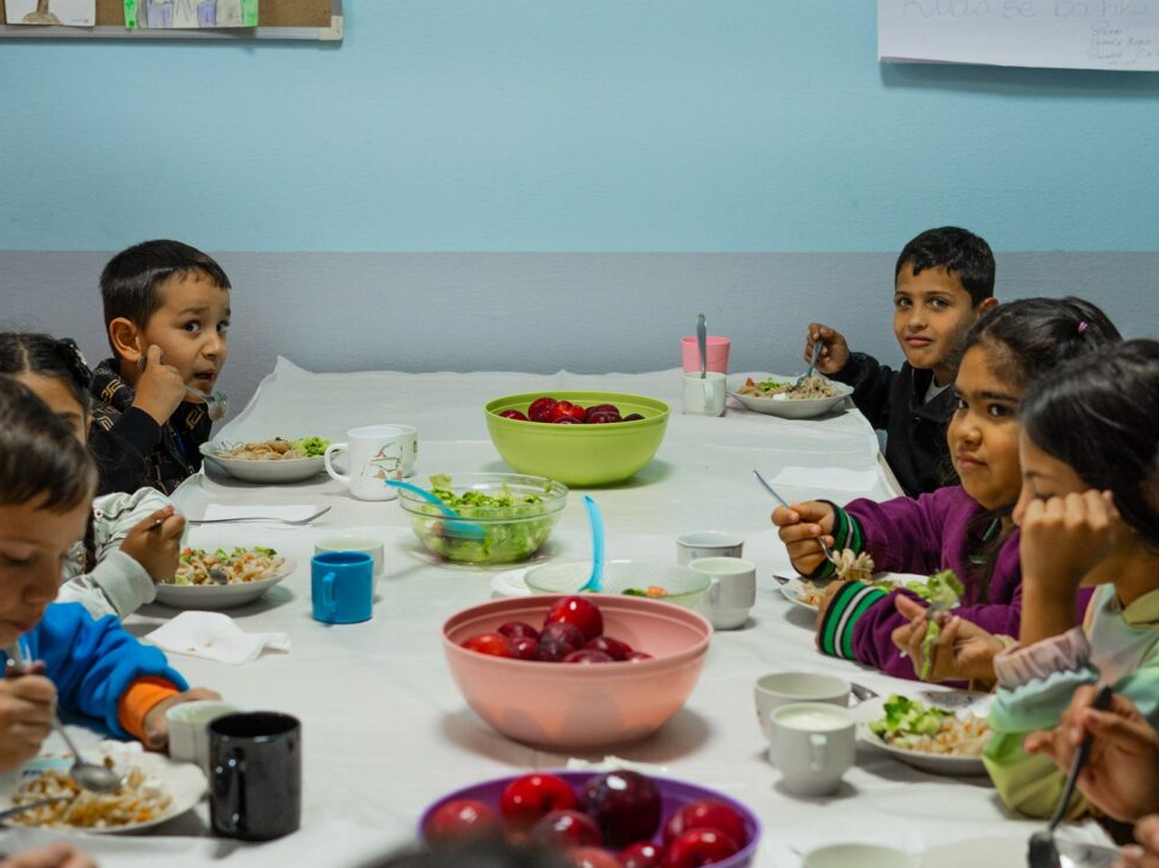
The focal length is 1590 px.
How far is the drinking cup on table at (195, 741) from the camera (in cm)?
156.9
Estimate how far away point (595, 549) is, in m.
2.125
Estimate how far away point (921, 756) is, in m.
1.583
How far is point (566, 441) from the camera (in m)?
2.885
